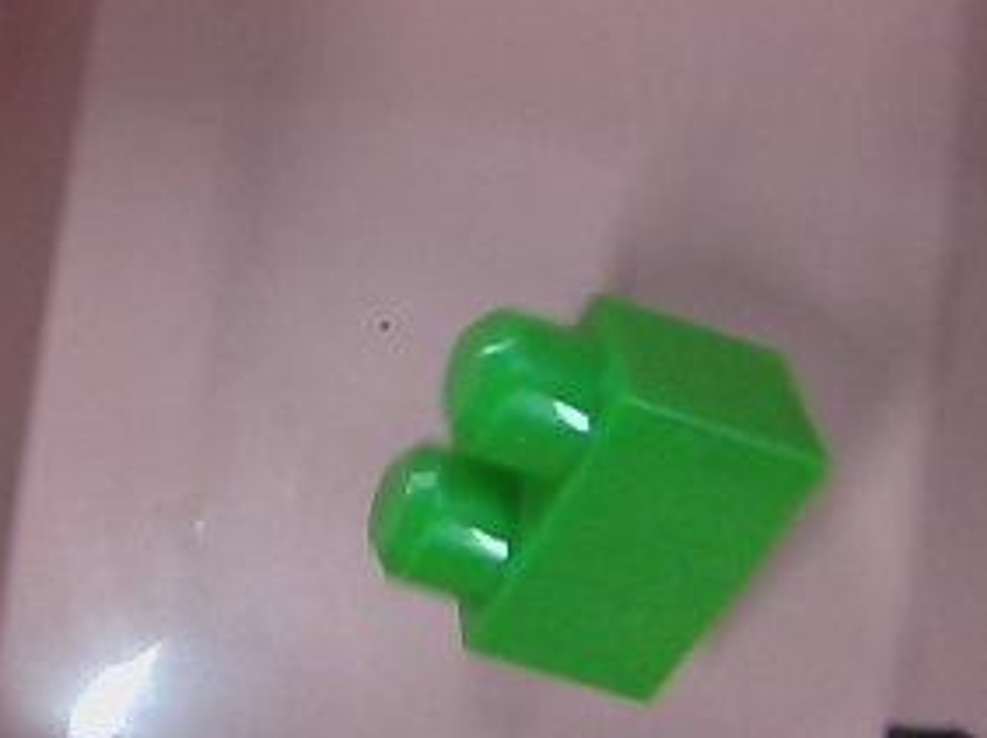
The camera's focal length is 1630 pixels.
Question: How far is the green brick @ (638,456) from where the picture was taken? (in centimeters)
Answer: 27.9

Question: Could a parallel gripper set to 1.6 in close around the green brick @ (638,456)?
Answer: no

